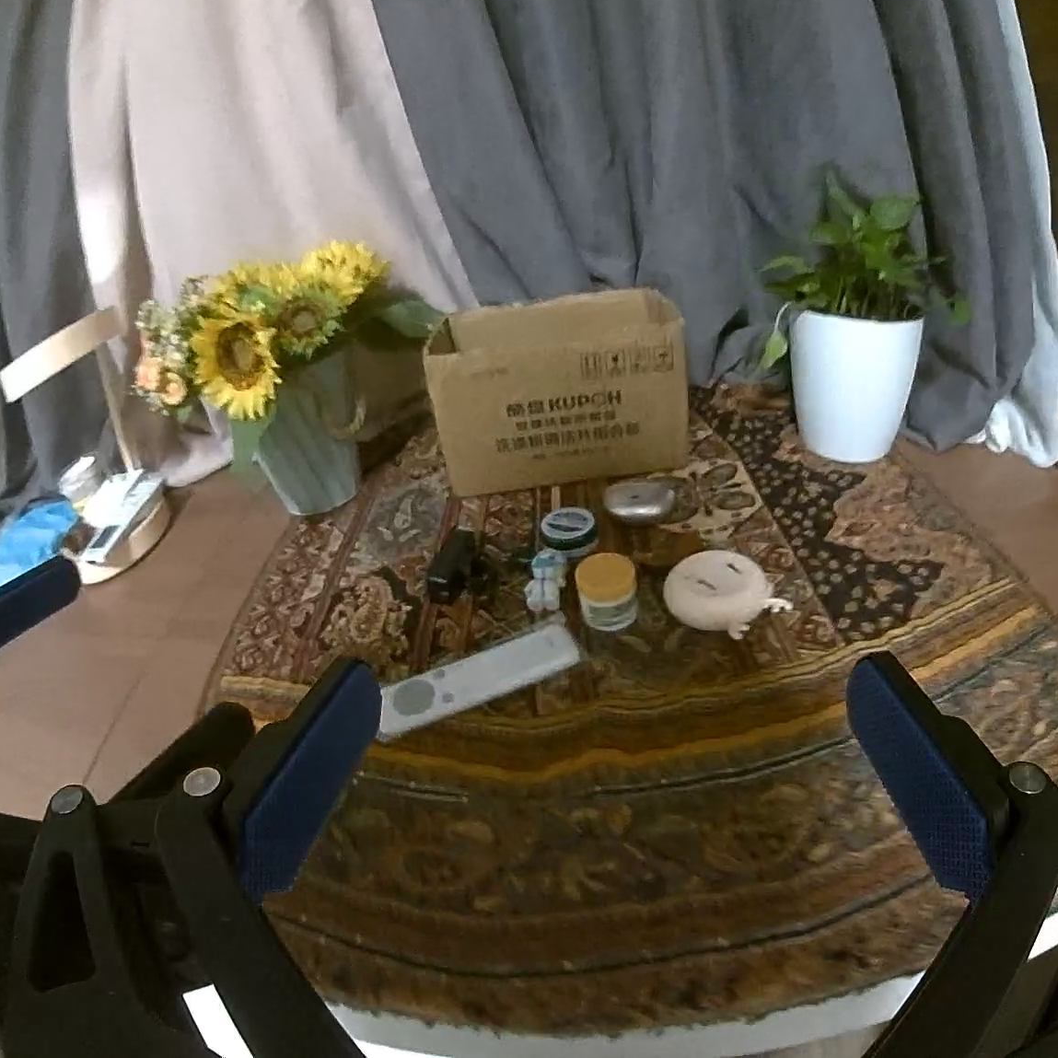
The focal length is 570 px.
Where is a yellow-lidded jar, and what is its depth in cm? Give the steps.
Pixel: (604, 577)
Edges: (605, 552), (607, 630)
Apparent span = √((607 − 605)² + (630 − 552)²) = 78 px
Real span ≈ 5.4 cm
Depth = focal length × real span ÷ apparent span = 570 × 5.4 ÷ 78 = 39.5 cm
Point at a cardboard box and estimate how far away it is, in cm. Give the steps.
Pixel: (558, 390)
Edges: (433, 407), (685, 373)
Apparent span = √((685 − 433)² + (407 − 373)²) = 254 px
Real span ≈ 22.6 cm
Depth = focal length × real span ÷ apparent span = 570 × 22.6 ÷ 254 = 50.7 cm
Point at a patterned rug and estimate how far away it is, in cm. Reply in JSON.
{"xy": [660, 835], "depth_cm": 25.2}
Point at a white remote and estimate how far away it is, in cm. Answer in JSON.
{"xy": [522, 660], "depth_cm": 35.1}
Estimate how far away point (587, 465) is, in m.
0.54
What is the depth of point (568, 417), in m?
0.51
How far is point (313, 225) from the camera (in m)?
0.53
